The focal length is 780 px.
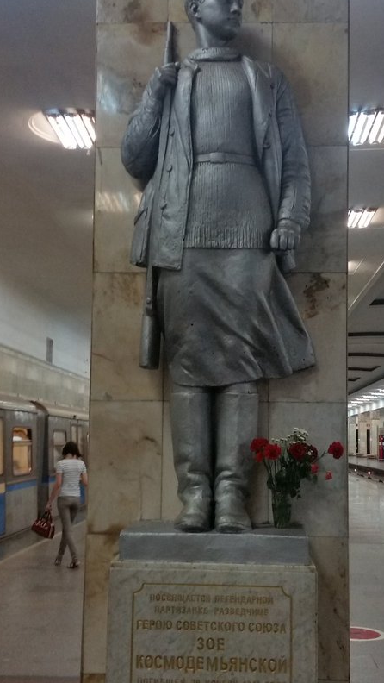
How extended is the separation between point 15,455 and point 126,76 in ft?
35.5

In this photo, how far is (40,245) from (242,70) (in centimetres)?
1118

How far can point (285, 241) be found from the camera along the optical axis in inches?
142

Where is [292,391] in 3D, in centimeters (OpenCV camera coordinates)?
(51, 25, 391)

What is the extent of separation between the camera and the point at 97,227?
13.3 feet

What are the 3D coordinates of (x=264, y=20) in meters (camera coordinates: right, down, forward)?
(0.38, -1.67, 4.13)

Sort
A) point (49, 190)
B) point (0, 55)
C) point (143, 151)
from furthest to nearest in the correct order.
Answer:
point (49, 190)
point (0, 55)
point (143, 151)

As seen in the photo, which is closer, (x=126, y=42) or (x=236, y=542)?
(x=236, y=542)

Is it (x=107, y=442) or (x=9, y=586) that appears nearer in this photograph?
(x=107, y=442)

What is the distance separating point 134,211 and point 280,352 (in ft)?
3.49

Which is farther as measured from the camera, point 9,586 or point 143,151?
point 9,586

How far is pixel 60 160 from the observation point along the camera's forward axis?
10.5m

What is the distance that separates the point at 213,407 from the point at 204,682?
48.7 inches

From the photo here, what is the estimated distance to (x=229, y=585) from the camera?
3.22m

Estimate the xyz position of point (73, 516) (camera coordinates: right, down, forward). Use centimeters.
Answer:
(-168, 248, 1105)

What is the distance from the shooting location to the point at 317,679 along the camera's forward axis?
11.3 feet

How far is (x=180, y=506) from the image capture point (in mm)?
3851

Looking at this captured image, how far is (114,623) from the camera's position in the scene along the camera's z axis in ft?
10.6

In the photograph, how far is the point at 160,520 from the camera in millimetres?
3789

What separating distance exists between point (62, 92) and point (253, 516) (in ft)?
19.9

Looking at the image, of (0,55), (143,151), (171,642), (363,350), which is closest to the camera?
(171,642)

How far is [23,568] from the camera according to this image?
404 inches

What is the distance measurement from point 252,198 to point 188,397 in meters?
0.98
